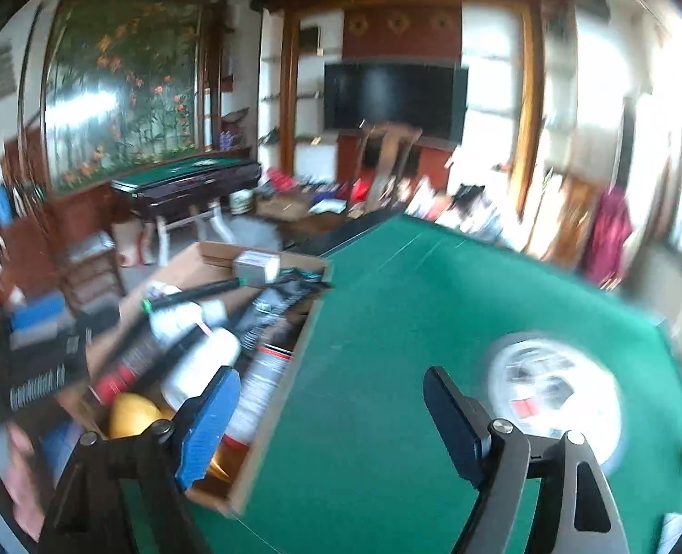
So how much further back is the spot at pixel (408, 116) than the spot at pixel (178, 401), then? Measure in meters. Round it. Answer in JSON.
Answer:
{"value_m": 1.8}
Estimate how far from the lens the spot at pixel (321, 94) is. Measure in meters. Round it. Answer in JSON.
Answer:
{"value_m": 2.3}
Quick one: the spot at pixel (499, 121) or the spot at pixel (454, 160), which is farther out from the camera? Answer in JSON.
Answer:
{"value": "spot at pixel (454, 160)"}
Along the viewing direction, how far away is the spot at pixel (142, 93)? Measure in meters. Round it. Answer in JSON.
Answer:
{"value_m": 1.9}
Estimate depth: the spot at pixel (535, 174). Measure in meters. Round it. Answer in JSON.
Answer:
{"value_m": 1.6}
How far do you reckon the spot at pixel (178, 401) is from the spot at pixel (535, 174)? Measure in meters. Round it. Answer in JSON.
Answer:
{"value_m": 2.3}
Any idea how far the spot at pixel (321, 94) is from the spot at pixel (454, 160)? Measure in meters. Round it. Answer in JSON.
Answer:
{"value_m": 1.4}
